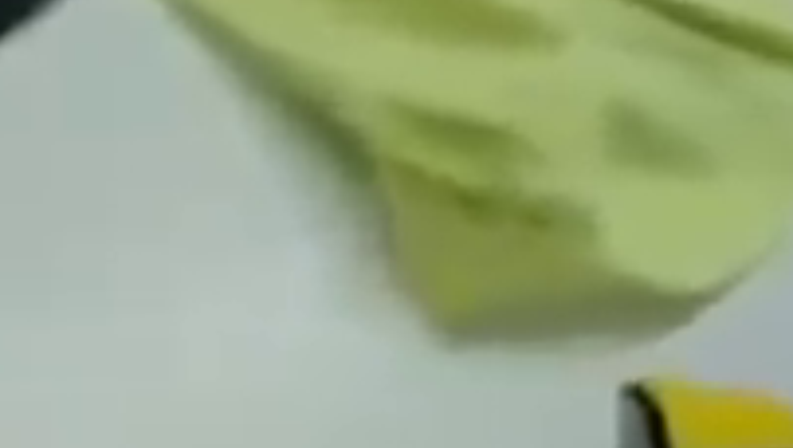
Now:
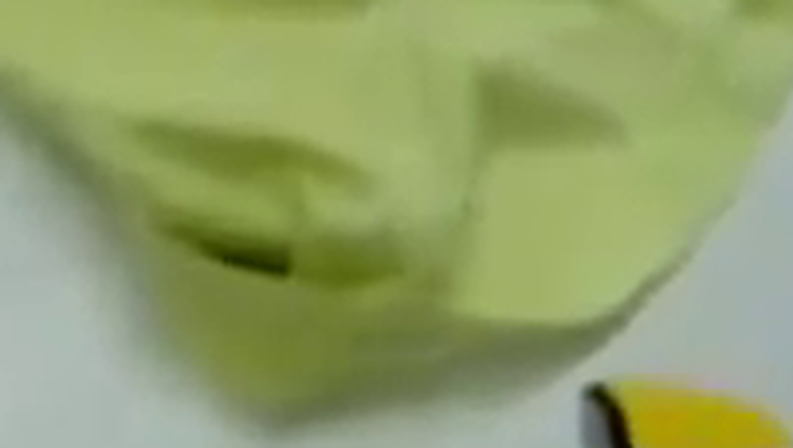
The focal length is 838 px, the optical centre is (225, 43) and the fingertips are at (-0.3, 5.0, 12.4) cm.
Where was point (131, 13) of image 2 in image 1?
[355, 25]
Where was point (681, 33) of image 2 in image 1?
[766, 101]
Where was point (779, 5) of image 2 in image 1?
out of view
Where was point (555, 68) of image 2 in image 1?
[668, 112]
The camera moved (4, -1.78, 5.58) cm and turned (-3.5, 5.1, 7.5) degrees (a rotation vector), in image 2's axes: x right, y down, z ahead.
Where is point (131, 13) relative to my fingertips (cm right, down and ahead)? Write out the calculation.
Same point in image 1: (355, 25)
Lens distortion: small
Corrected for the turn = (355, 25) rotated by (3.5, -5.1, -7.5) degrees = (273, -38)
Disparity in x = 273 - 131 = 142 px
Pixels from centre = 273 - 225 = 48 px
Depth = (focal length * move right - pixels from centre * move ahead) / disparity = (838 * 4 - 48 * 5.58) / 142 = (3352 - 267.84) / 142 = 3084.16 / 142 = 21.7 cm
Right of the camera = (x - centre x) * depth / focal length = (131 - 225) * 21.7 / 838 = -2.4 cm
Down from the camera = (y - centre y) * depth / focal length = (13 - 43) * 21.7 / 838 = -0.8 cm
From the fingertips = (right, down, depth) - fingertips = (-2.4, -0.8, 21.7) - (-0.3, 5.0, 12.4) = (-2.1, -5.8, 9.3) cm
If I closed now, would that point be between the fingertips? no
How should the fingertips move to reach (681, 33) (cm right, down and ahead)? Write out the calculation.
Same point in image 1: (766, 101)
Lens distortion: large, but it mostly cancels out here
Corrected for the turn = (766, 101) rotated by (3.5, -5.1, -7.5) degrees = (666, -15)
Disparity in y = -15 - 33 = -48 px
Pixels from centre = -15 - 43 = -58 px
Depth = (focal length * move down - pixels from centre * move ahead) / disparity = (838 * (-1.78) - (-58) * 5.58) / (-48) = (-1491.64 - (-323.64)) / (-48) = -1168 / (-48) = 24.3 cm
Right of the camera ≈ 14.7 cm
Down from the camera ≈ -0.3 cm
From the fingertips = (right, down, depth) - fingertips = (14.7, -0.3, 24.3) - (-0.3, 5.0, 12.4) = (15.0, -5.3, 11.9) cm
If I closed now, would that point be between the fingertips? no
